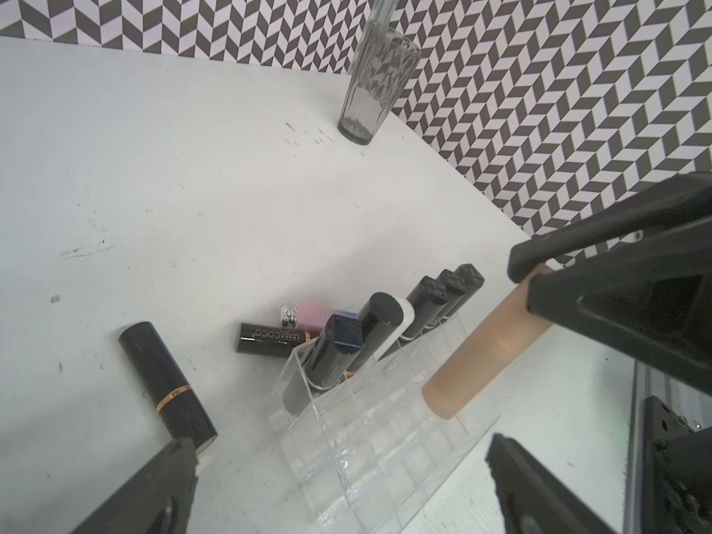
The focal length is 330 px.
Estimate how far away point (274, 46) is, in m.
0.58
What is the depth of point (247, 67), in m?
0.56
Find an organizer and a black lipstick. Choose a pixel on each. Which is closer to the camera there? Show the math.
Organizer: pixel (385, 459), depth ≈ 23.4 cm
Black lipstick: pixel (166, 383), depth ≈ 19.6 cm
Compare the depths: 19.6 < 23.4
Closer to the camera: black lipstick
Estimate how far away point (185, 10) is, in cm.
45.5
